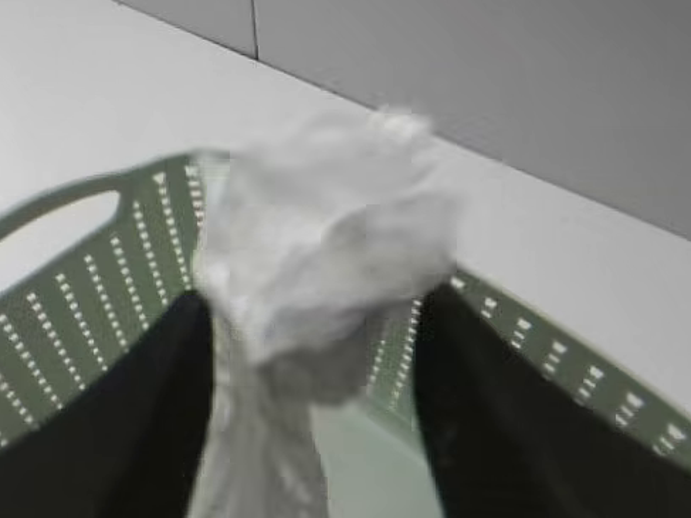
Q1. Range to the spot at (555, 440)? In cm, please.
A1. Around 7.7 cm.

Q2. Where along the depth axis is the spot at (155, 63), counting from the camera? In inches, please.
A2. Its depth is about 17.0 in.

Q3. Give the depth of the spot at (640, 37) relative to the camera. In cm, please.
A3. Somewhere near 28.9 cm.

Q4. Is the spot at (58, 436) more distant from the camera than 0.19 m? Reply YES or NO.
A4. NO

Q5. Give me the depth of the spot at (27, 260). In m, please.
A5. The spot at (27, 260) sits about 0.320 m away.

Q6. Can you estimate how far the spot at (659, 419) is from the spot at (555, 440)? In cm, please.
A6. That's roughly 11.0 cm.

